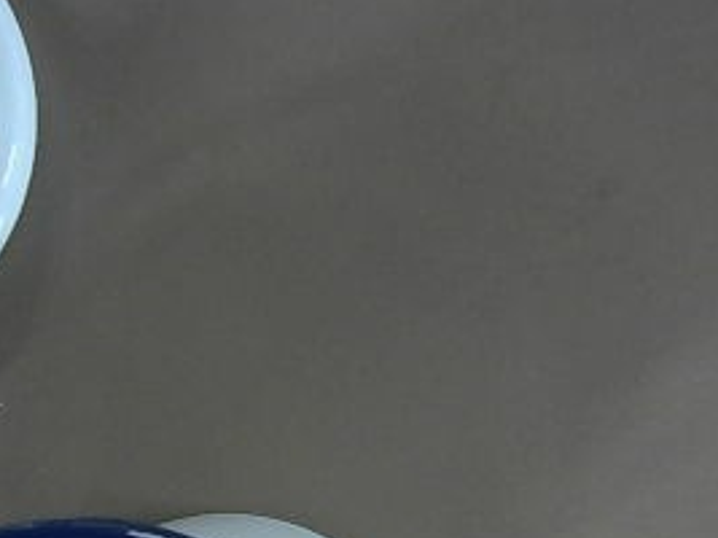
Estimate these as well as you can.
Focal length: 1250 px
Question: Is the separation between point (377, 383) and the camera under 8 inches? Reply YES or NO.
Answer: NO

Question: Tell me the distance from the viewpoint to point (512, 458).
Answer: 10.7 inches or so.

Question: Point (579, 375) — depth?
Answer: Roughly 10.7 inches.

Question: Let me check the distance from point (95, 455) to point (194, 377).
Answer: Straight line: 1.1 inches.

Question: depth from camera for point (95, 455)
Answer: It's 11.2 inches away.

Question: Distance of point (57, 4) from the lens?
Answer: Around 11.8 inches.

Question: How far away from the viewer does point (385, 135) sit?
Answer: Its depth is about 11.2 inches.

